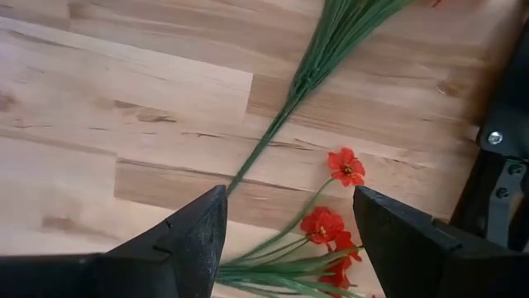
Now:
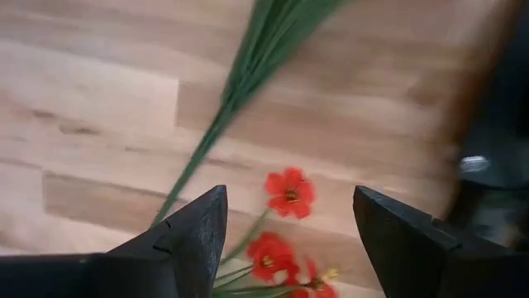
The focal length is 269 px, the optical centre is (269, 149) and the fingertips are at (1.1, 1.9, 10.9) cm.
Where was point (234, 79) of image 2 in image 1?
[303, 73]
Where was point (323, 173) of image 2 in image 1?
[371, 151]
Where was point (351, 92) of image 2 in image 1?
[395, 83]
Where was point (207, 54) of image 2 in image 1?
[279, 53]
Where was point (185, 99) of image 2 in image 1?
[256, 91]
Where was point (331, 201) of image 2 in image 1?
[377, 176]
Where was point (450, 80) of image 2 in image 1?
[473, 75]
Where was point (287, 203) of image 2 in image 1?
[346, 175]
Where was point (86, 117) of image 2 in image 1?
[164, 107]
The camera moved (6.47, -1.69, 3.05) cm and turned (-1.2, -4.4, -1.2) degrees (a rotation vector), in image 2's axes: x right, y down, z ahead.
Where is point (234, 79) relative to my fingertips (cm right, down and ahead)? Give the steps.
In image 1: (303, 73)
Lens distortion: small
Without the rotation = (303, 73) rotated by (1.2, 4.4, 1.2) degrees = (326, 67)
Shift in x = 326 - 234 = 92 px
Pixels from centre = 326 - 269 = 57 px
Depth = (focal length * move right - pixels from centre * move ahead) / shift = (269 * 6.47 - 57 * 3.05) / 92 = (1740.43 - 173.85) / 92 = 1566.58 / 92 = 17.0 cm
Right of the camera = (x - centre x) * depth / focal length = (234 - 269) * 17.0 / 269 = -2.2 cm
Down from the camera = (y - centre y) * depth / focal length = (79 - 149) * 17.0 / 269 = -4.4 cm
From the fingertips = (right, down, depth) - fingertips = (-2.2, -4.4, 17.0) - (1.1, 1.9, 10.9) = (-3.3, -6.3, 6.1) cm
Between the fingers? no
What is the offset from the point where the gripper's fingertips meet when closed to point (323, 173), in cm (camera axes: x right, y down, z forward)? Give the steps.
In image 1: (371, 151)
Lens distortion: small
Without the rotation = (371, 151) rotated by (1.2, 4.4, 1.2) degrees = (395, 148)
Shift in x = 395 - 323 = 72 px
Pixels from centre = 395 - 269 = 126 px
Depth = (focal length * move right - pixels from centre * move ahead) / shift = (269 * 6.47 - 126 * 3.05) / 72 = (1740.43 - 384.3) / 72 = 1356.13 / 72 = 18.8 cm
Right of the camera = (x - centre x) * depth / focal length = (323 - 269) * 18.8 / 269 = 3.8 cm
Down from the camera = (y - centre y) * depth / focal length = (173 - 149) * 18.8 / 269 = 1.7 cm
From the fingertips = (right, down, depth) - fingertips = (3.8, 1.7, 18.8) - (1.1, 1.9, 10.9) = (2.7, -0.2, 7.9) cm
Between the fingers? no
